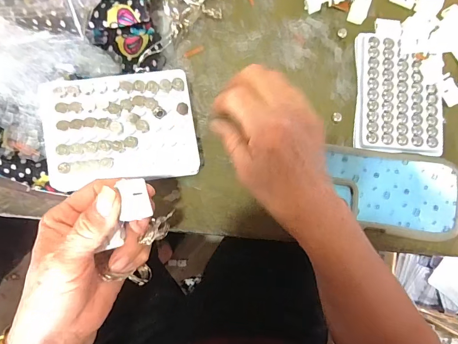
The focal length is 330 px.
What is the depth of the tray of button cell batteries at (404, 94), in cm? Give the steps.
Endpoints: (395, 36), (395, 152)
Actual size ≈ 12.3 cm
Size in pixels = 152 − 36 = 116 px
Depth = focal length × actual size ÷ size in pixels = 330 × 12.3 ÷ 116 = 35.0 cm
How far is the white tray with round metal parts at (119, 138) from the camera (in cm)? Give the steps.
Endpoints: (43, 139), (193, 118)
Actual size ≈ 13.7 cm
Size in pixels = √((193 − 43)² + (139 − 118)²) = 151 px
Depth = focal length × actual size ÷ size in pixels = 330 × 13.7 ÷ 151 = 29.9 cm
